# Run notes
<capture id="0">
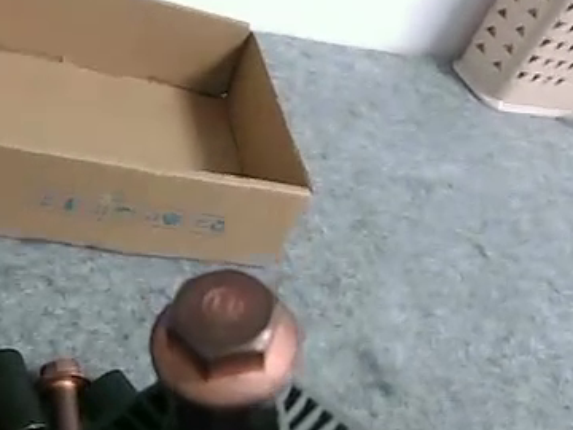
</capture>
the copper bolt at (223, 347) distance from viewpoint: 10.0 cm.
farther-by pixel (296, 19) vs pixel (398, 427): 25.9 cm.
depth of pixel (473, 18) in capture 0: 66.5 cm.
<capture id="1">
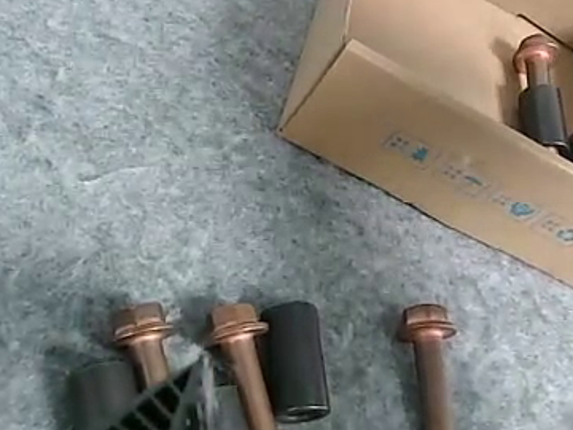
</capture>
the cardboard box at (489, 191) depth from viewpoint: 26.0 cm.
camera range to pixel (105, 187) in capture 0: 32.8 cm.
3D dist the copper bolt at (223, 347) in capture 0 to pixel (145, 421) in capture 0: 2.3 cm.
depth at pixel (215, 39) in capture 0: 47.1 cm.
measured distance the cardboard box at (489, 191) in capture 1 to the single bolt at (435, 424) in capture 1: 8.6 cm.
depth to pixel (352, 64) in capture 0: 57.9 cm.
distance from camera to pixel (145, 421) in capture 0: 11.2 cm.
